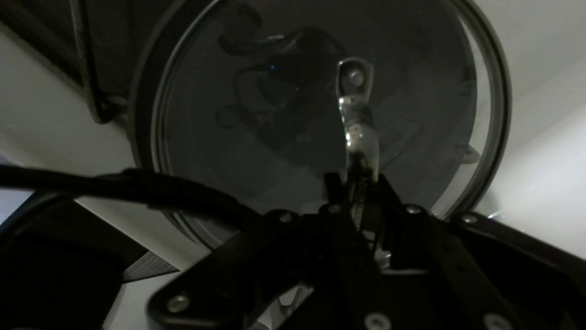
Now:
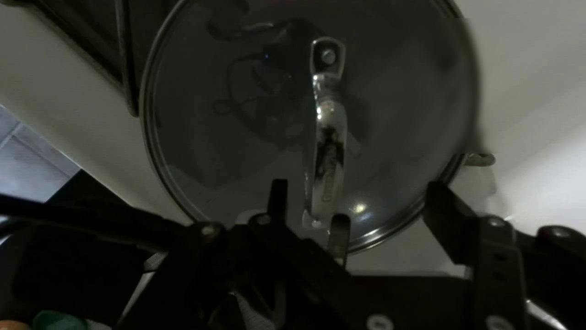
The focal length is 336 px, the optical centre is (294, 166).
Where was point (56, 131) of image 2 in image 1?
[12, 142]
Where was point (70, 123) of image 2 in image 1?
[27, 133]
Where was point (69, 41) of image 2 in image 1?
[21, 43]
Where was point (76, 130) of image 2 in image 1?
[34, 140]
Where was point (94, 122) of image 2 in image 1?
[54, 130]
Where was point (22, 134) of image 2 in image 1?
out of view
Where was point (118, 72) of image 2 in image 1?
[78, 75]
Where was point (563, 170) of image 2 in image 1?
[545, 165]
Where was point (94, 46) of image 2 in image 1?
[50, 47]
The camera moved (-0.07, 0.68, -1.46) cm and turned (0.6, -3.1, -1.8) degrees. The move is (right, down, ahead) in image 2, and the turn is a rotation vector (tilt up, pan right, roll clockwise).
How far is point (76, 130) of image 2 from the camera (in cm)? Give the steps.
Match in image 1: (34, 140)
Lens distortion: small
Without the rotation = (34, 140) rotated by (-0.6, 3.1, 1.8) degrees = (63, 137)
Shift in x = 63 - 76 = -13 px
Pixels from centre = 63 - 294 = -231 px
Depth = (focal length · move right - pixels from centre · move ahead) / shift = (336 · (-0.07) - (-231) · (-1.46)) / (-13) = (-23.52 - 337.26) / (-13) = -360.78 / (-13) = 27.8 cm
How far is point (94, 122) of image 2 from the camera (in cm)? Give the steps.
Match in image 1: (54, 130)
Lens distortion: small
Without the rotation = (54, 130) rotated by (-0.6, 3.1, 1.8) degrees = (82, 128)
Shift in x = 82 - 94 = -12 px
Pixels from centre = 82 - 294 = -212 px
Depth = (focal length · move right - pixels from centre · move ahead) / shift = (336 · (-0.07) - (-212) · (-1.46)) / (-12) = (-23.52 - 309.52) / (-12) = -333.04 / (-12) = 27.8 cm
